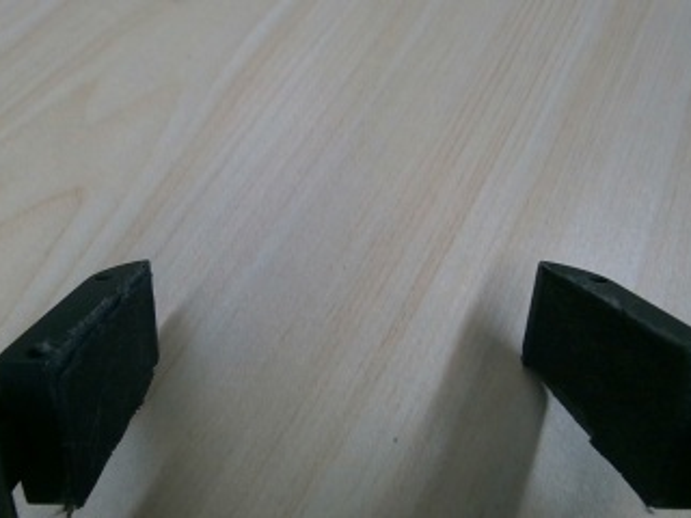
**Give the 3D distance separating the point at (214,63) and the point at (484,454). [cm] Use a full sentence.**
The distance from the point at (214,63) to the point at (484,454) is 12.7 cm.

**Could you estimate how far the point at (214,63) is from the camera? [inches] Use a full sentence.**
The point at (214,63) appears at a camera distance of 5.4 in.

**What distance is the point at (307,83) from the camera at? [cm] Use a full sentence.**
The range from the camera to the point at (307,83) is 13.8 cm.

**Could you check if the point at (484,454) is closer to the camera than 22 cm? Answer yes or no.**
yes

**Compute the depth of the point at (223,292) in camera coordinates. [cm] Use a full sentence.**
The point at (223,292) lies at roughly 10.9 cm from the camera.

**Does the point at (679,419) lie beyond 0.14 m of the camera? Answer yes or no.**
no

